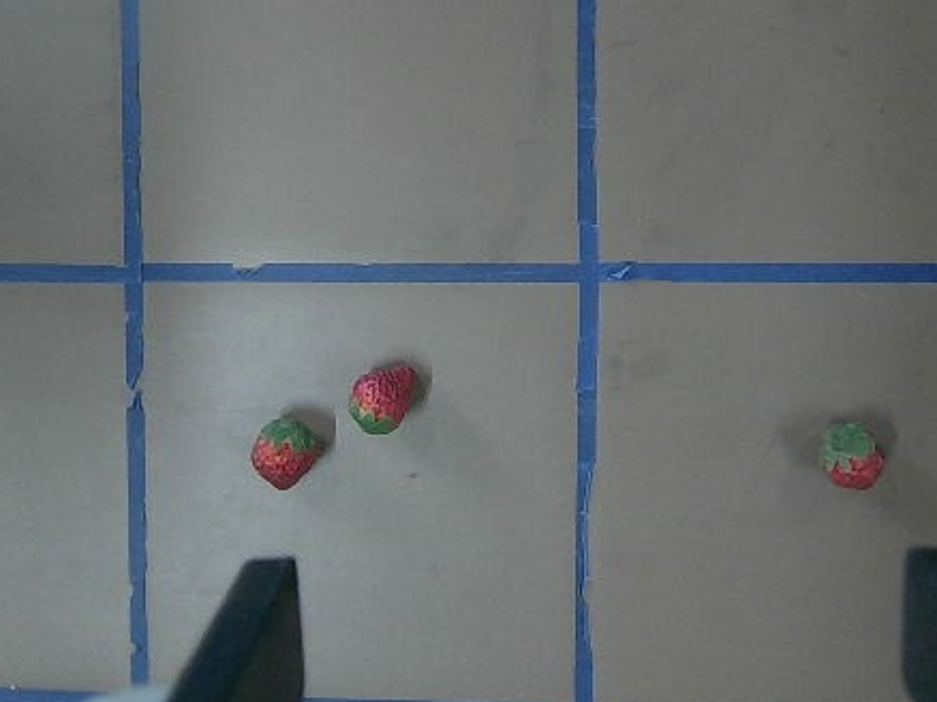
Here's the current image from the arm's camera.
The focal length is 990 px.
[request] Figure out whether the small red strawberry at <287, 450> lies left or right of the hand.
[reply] Aligning the TCP with the small red strawberry at <287, 450> requires a shift to the left.
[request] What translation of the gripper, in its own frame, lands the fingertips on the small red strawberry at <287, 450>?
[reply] In the end effector's own frame, reaching the small red strawberry at <287, 450> takes a move of 135 mm left, 95 mm down and 336 mm forward.
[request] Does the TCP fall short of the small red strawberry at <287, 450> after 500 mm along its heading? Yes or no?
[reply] No.
